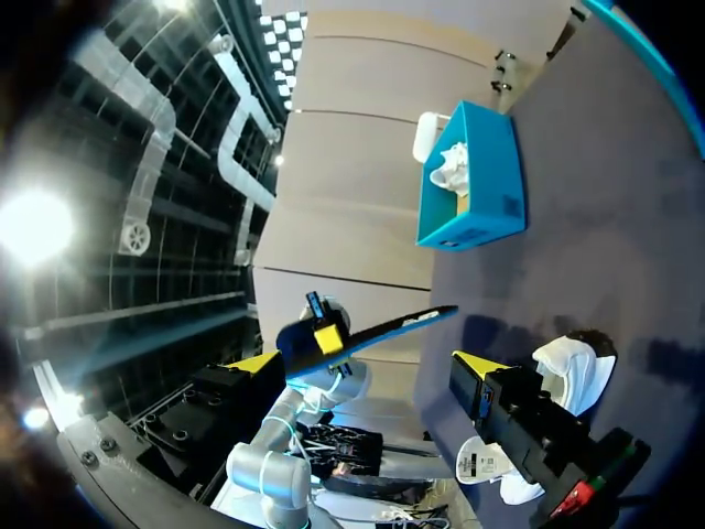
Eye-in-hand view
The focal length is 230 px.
Input: Please tell me whether the spot at <338, 98> or the spot at <529, 362> is farther from the camera. Format: JSON
Output: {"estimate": "spot at <338, 98>"}
Input: Estimate, in the real 3D scene, the distance from the spot at <338, 98> to the spot at <529, 362>. (in meters) Format: JSON
Output: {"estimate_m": 2.13}
Input: Seen from the camera, which is farther off, the spot at <186, 301> or the spot at <239, 330>? Format: JSON
Output: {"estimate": "spot at <239, 330>"}
Input: Depth to the spot at <411, 240>, please. (in meters) Format: JSON
Output: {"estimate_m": 1.85}
Input: How much farther than the spot at <440, 435> is the spot at <355, 213> from the camera (meters)? Format: JSON
Output: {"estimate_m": 1.30}
Input: Please estimate how far the spot at <355, 213> lies from the spot at <440, 435>. (in meters) Format: JSON
Output: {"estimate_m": 1.68}
Input: Measure how far the spot at <186, 301> and the spot at <239, 330> are from each other. (in meters) Format: JSON
Output: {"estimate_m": 1.90}
